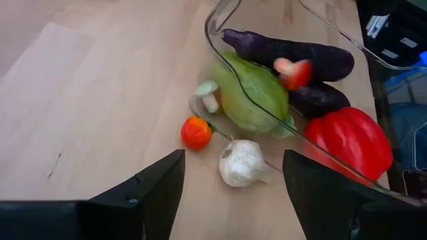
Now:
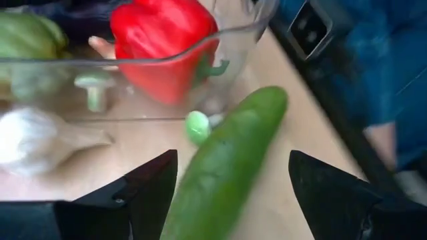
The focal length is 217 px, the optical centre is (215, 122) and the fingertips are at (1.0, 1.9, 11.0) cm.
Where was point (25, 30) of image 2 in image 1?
[282, 93]
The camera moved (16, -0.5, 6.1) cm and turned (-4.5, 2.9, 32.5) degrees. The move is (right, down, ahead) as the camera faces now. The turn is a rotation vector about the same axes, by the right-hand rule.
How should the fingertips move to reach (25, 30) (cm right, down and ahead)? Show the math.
Same point in image 1: (282, 93)
Lens distortion: small
With the camera's turn undone = (282, 93) rotated by (4.5, -2.9, -32.5) degrees = (241, 48)
Shift in x = 241 - 25 = 216 px
Pixels from centre = 241 - 215 = 26 px
Depth = (focal length * move right - pixels from centre * move ahead) / shift = (217 * 16 - 26 * 6.1) / 216 = (3472 - 158.6) / 216 = 3313.4 / 216 = 15.3 cm
Right of the camera ~ -13.6 cm
Down from the camera ~ -6.6 cm
Offset = (right, down, depth) - fingertips = (-13.6, -6.6, 15.3) - (1.0, 1.9, 11.0) = (-14.6, -8.5, 4.3) cm
Would closing now pinch that exact spot? no
